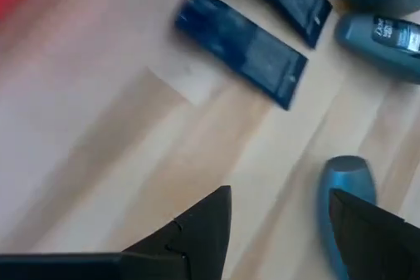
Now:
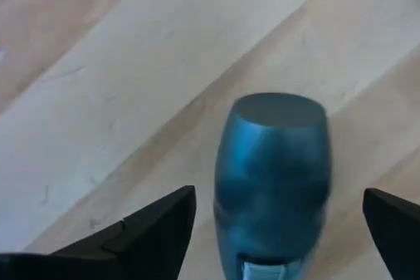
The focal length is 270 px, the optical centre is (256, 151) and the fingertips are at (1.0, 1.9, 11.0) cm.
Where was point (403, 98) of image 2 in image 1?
[377, 142]
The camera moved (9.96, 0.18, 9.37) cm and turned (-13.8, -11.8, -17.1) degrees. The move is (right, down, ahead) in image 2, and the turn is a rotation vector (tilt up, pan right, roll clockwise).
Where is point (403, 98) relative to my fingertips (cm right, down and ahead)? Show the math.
In image 1: (377, 142)
Lens distortion: small
With the camera's turn undone = (377, 142) rotated by (13.8, 11.8, 17.1) degrees = (462, 122)
Shift in x = 462 − 403 = 59 px
Pixels from centre = 462 − 256 = 206 px
Depth = (focal length × move right − pixels from centre × move ahead) ÷ shift = (270 × 9.96 − 206 × 9.37) ÷ 59 = (2689.2 − 1930.22) ÷ 59 = 758.98 ÷ 59 = 12.9 cm
Right of the camera = (x − centre x) × depth ÷ focal length = (403 − 256) × 12.9 ÷ 270 = 7.0 cm
Down from the camera = (y − centre y) × depth ÷ focal length = (98 − 151) × 12.9 ÷ 270 = -2.5 cm
From the fingertips = (right, down, depth) − fingertips = (7.0, -2.5, 12.9) − (1.0, 1.9, 11.0) = (6.0, -4.4, 1.9) cm
Between the fingers? no
